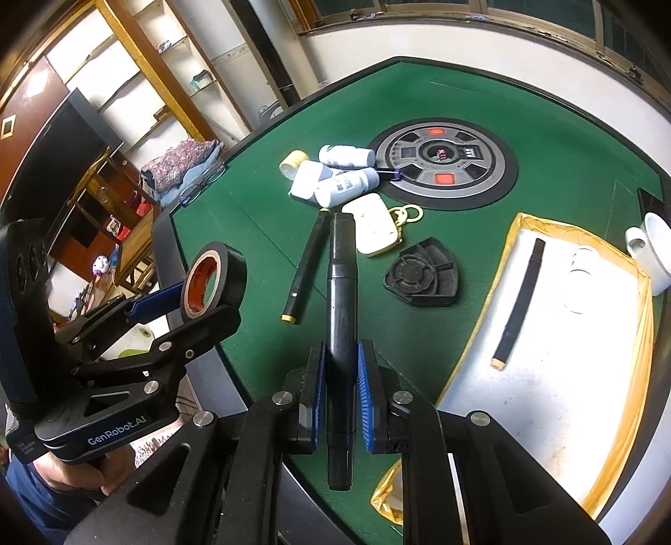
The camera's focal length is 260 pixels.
- For this image, is the camera closer to the spot at column 391, row 93 or not, when compared with the spot at column 349, row 421? Reply YES or NO.
- NO
- Who is nearer to the camera, the spot at column 122, row 215 or the spot at column 538, row 323?
- It's the spot at column 538, row 323.
- Tell me the distance between the spot at column 122, row 215 and the spot at column 325, row 278. In mm, please. Roughly is fine.
- I get 1609 mm.
- The spot at column 259, row 382 vs the spot at column 477, row 396: is the first one farther from the camera? Reply YES or NO.
- YES
- i need the depth for the spot at column 325, row 278
In mm, please. Roughly is fine.
- Roughly 271 mm.
- Estimate the true distance between the spot at column 259, row 382 and the spot at column 391, row 93. In mm, please. Roughly is fine.
- 587 mm or so.
